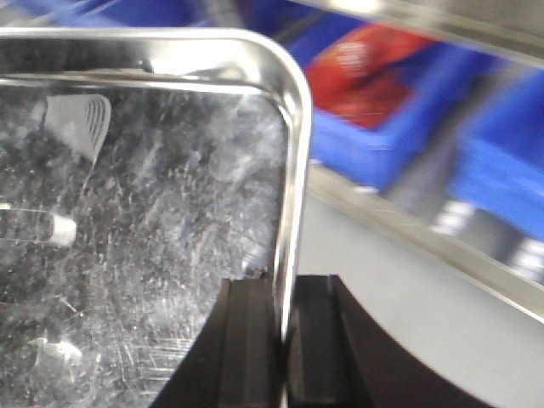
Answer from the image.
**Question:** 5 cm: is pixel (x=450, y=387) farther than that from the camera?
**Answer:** Yes.

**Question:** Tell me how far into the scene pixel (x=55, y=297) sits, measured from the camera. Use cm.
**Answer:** Around 17.1 cm.

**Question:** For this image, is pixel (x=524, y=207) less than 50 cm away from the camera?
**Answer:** No.

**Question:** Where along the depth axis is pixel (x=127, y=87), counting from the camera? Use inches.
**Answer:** Around 7.0 in.

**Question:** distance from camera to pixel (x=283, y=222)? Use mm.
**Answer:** Around 162 mm.

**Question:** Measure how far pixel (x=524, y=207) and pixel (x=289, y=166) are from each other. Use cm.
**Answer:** Around 67.8 cm.

